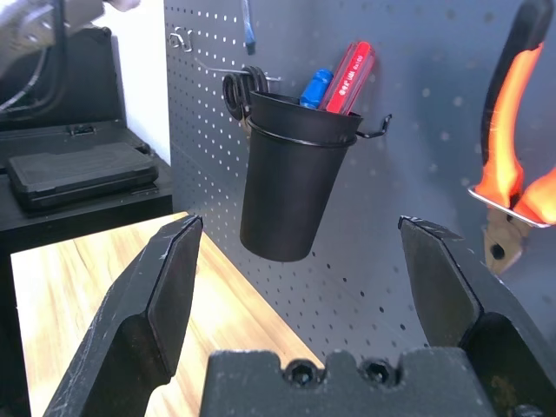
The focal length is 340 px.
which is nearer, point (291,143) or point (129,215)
Looking at point (291,143) and point (129,215), what sits nearer the lens is point (291,143).
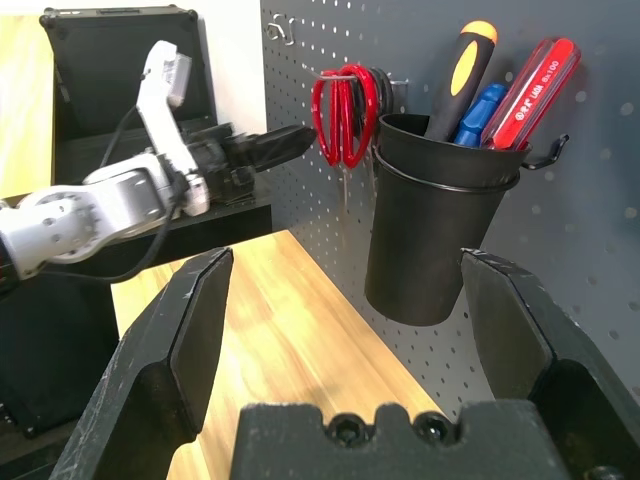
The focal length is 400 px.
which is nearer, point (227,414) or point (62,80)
Looking at point (227,414) and point (62,80), what sits nearer the lens is point (227,414).
